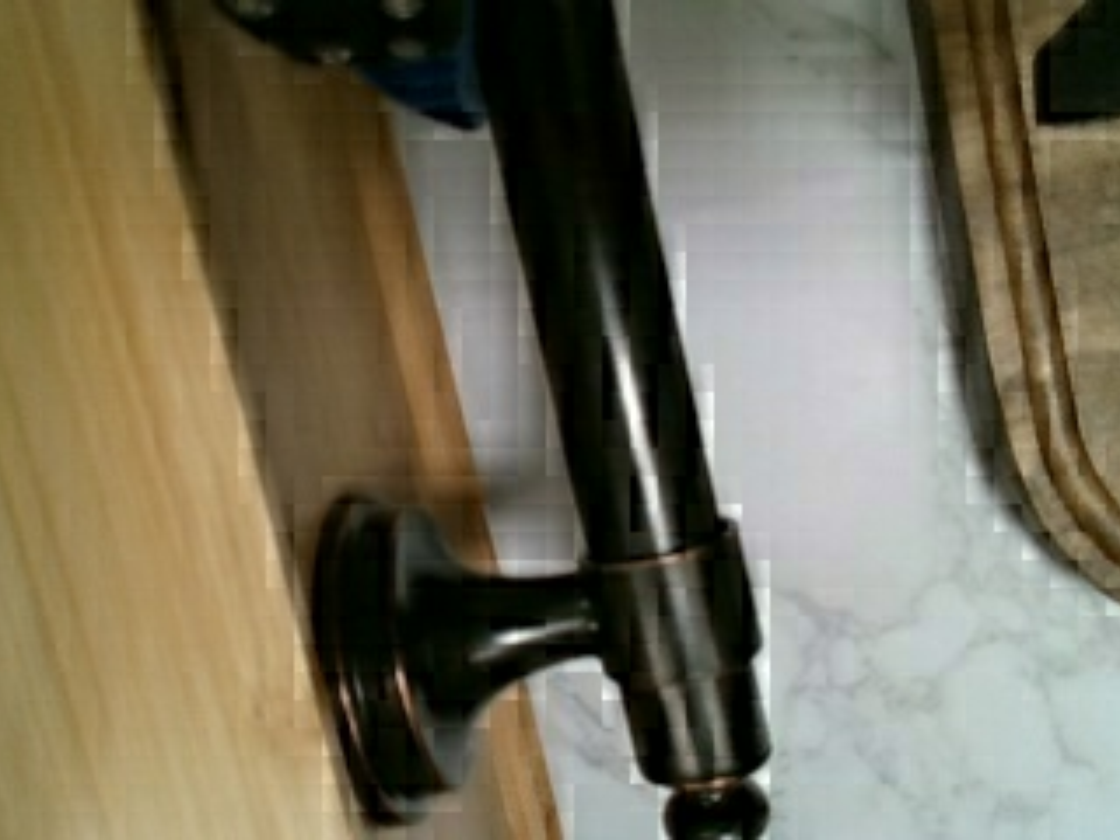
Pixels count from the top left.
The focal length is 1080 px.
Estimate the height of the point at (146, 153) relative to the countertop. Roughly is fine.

13 cm

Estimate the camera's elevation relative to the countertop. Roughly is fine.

24 cm

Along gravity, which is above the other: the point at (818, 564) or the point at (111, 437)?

the point at (111, 437)

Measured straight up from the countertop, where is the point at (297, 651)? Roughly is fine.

13 cm

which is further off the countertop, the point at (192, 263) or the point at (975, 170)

the point at (192, 263)

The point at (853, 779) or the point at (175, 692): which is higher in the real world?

the point at (175, 692)

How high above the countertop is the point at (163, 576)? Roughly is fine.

13 cm

